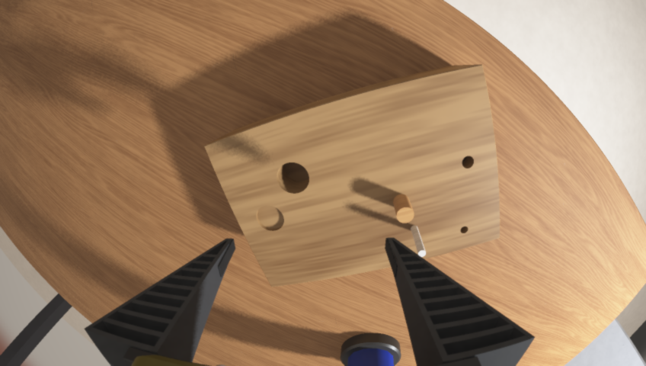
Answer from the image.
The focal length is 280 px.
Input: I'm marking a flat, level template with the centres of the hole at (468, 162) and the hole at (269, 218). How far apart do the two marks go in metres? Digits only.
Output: 0.156
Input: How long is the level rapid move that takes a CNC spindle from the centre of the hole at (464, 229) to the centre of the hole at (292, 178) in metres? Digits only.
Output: 0.141
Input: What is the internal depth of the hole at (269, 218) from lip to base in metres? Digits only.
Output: 0.003
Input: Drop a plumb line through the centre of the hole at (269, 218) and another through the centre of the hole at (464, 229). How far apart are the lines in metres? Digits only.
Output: 0.156
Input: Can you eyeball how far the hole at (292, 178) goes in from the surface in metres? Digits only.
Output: 0.024
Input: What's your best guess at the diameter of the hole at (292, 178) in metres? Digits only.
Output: 0.024
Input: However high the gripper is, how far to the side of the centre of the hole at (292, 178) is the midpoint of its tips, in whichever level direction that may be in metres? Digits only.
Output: 0.026
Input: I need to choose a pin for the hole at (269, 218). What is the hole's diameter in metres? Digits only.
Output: 0.023
